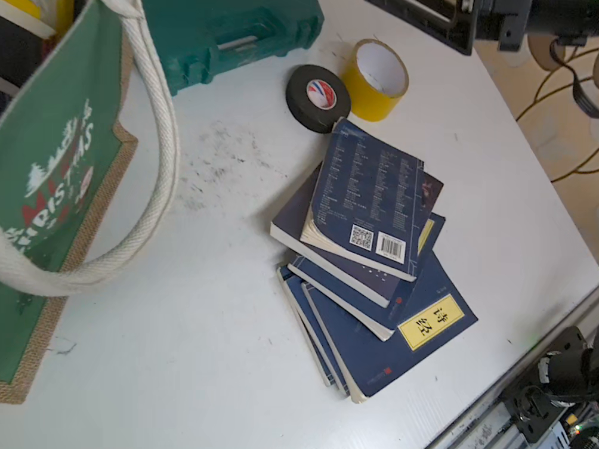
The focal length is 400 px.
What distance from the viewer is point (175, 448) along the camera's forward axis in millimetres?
340

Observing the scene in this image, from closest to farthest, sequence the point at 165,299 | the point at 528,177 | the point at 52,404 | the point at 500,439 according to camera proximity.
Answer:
the point at 52,404
the point at 165,299
the point at 500,439
the point at 528,177

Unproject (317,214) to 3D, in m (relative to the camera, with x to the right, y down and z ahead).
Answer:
(0.021, -0.008, 0.423)

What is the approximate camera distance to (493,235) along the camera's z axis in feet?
1.914

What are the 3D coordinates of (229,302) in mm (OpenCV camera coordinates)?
(-70, 77, 408)

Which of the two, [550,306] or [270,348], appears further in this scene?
[550,306]

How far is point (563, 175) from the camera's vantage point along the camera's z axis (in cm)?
72.8

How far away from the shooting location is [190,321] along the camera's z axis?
388mm

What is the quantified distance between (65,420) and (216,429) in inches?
4.79

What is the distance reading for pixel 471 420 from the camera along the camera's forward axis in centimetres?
45.0

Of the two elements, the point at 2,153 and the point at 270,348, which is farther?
the point at 270,348

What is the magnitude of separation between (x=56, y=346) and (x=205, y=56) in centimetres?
31.3

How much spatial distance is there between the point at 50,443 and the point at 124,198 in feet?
0.697

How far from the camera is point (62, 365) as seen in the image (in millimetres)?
339

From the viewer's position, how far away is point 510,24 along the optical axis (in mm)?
240

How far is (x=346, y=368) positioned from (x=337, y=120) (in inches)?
11.81

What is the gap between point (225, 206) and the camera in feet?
1.477

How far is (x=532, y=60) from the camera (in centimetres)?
73.3

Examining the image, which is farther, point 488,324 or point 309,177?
point 488,324

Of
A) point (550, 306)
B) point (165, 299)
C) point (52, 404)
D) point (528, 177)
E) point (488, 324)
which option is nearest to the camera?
point (52, 404)

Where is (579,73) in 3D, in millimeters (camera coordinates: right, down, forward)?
(477, -237, 675)

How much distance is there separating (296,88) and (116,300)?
0.321 m

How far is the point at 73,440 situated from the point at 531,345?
21.80 inches
